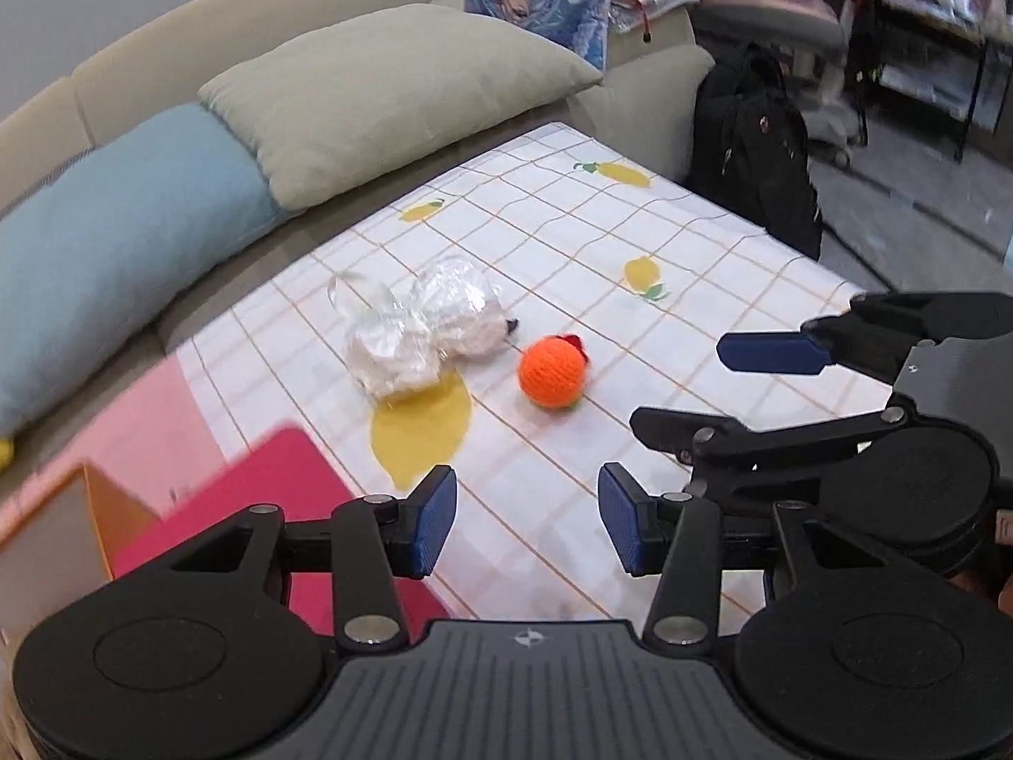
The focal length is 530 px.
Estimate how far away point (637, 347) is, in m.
0.369
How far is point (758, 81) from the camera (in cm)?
86.2
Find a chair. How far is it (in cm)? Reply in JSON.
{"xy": [773, 13], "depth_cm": 103.8}
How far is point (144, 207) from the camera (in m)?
0.429
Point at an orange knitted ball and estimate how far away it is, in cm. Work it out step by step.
Pixel: (553, 373)
Edges: (553, 335), (553, 411)
Span in the image = 411 - 335 = 76 px
Physical span ~ 4.7 cm
Depth = focal length * physical span / span in the image = 530 * 4.7 / 76 = 32.8 cm
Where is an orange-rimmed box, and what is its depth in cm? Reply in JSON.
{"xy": [100, 508], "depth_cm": 19.1}
